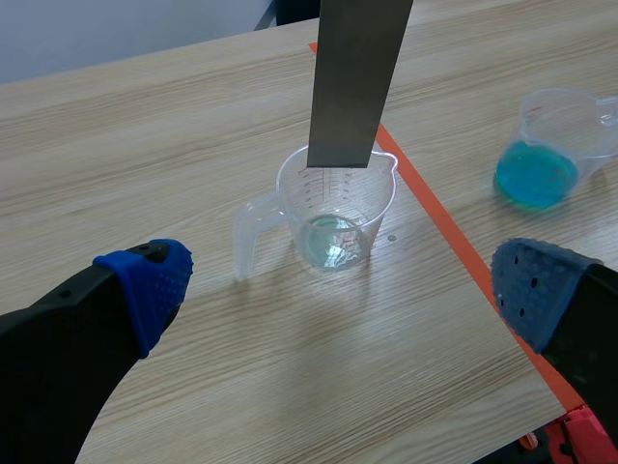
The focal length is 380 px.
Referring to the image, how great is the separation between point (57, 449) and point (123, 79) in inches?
21.48

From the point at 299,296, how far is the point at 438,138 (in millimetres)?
261

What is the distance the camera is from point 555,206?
396mm

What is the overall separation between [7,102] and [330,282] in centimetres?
47.5

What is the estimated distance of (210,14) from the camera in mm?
1089

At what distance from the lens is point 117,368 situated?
86 mm

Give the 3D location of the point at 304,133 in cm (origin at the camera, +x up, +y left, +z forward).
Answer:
(12.6, 0.9, 45.3)

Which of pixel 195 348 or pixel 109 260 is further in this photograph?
pixel 195 348

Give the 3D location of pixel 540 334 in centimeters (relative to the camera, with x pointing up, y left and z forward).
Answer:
(-2.3, -5.6, 9.2)

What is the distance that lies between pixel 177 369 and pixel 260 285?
0.097 m

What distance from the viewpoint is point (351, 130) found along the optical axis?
0.211m

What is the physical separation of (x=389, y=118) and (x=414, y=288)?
0.232 meters

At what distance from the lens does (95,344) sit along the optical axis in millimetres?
78

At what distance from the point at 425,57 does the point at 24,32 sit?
73.3 cm

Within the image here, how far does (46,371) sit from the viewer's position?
0.066m

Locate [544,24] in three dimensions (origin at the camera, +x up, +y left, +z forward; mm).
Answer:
(341, -367, 594)

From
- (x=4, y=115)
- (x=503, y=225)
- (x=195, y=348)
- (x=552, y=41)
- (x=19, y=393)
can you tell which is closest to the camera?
(x=19, y=393)

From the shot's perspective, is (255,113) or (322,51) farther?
(255,113)

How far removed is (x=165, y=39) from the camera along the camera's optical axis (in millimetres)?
1049

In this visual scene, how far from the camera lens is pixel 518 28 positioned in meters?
0.586

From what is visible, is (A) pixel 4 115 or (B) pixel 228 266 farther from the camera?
(A) pixel 4 115

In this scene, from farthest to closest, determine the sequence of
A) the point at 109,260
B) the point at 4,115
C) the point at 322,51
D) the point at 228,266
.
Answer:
1. the point at 4,115
2. the point at 228,266
3. the point at 322,51
4. the point at 109,260

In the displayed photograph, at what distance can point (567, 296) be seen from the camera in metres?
0.083
